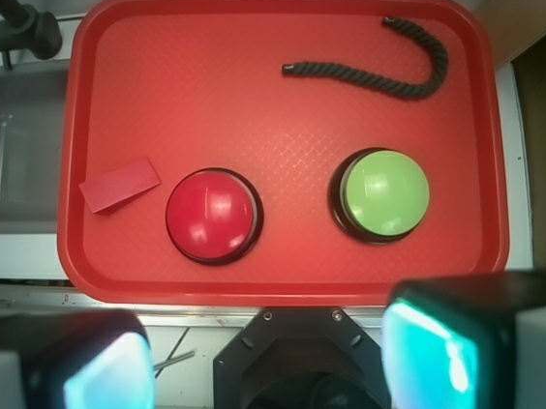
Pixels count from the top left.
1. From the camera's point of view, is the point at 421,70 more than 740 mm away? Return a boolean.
false
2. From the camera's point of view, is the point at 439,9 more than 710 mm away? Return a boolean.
false
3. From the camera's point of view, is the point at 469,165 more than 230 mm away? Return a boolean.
true
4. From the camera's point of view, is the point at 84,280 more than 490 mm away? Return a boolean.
false
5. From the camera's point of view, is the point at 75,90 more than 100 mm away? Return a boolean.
true
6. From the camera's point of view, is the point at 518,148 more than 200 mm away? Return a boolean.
true
